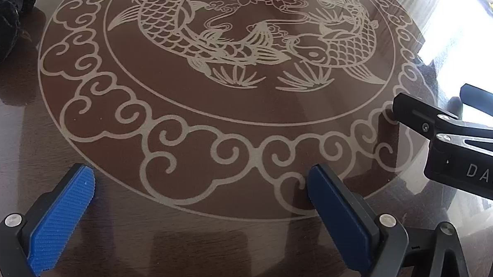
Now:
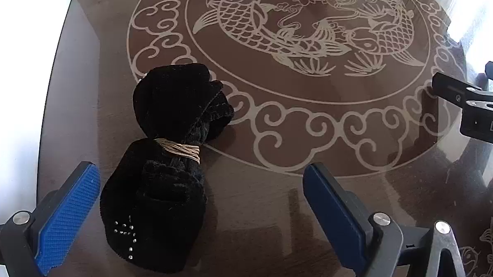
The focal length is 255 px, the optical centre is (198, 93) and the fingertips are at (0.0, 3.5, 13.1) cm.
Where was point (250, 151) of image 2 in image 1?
[135, 174]
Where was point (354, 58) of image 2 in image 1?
[293, 69]
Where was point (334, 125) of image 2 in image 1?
[250, 151]
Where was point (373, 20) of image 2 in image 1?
[325, 27]
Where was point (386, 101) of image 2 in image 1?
[328, 125]
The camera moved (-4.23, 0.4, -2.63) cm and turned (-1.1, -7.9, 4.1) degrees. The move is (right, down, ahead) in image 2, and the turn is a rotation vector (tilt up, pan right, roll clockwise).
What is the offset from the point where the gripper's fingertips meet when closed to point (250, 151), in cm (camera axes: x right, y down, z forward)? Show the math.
Same point in image 1: (135, 174)
Lens distortion: small
With the camera's turn undone = (135, 174) rotated by (1.1, 7.9, -4.1) degrees = (177, 170)
Parallax in x = 177 - 250 = -73 px
Pixels from centre = 177 - 198 = -21 px
Depth = (focal length × move right - pixels from centre × move ahead) / parallax = (255 × (-4.23) - (-21) × (-2.63)) / (-73) = (-1078.65 - 55.23) / (-73) = -1133.88 / (-73) = 15.5 cm
Right of the camera ≈ 3.3 cm
Down from the camera ≈ 3.7 cm
Offset = (right, down, depth) - fingertips = (3.3, 3.7, 15.5) - (0.0, 3.5, 13.1) = (3.3, 0.2, 2.4) cm
Would the fingertips close on that exact spot? no
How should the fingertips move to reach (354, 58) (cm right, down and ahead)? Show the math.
Same point in image 1: (293, 69)
Lens distortion: too large to triangulate
Depth by eye ≈ 17.1 cm
Right of the camera ≈ 12.2 cm
Down from the camera ≈ -2.7 cm
Offset = (right, down, depth) - fingertips = (12.2, -2.7, 17.1) - (0.0, 3.5, 13.1) = (12.2, -6.2, 4.0) cm
Would the fingertips close on that exact spot? no
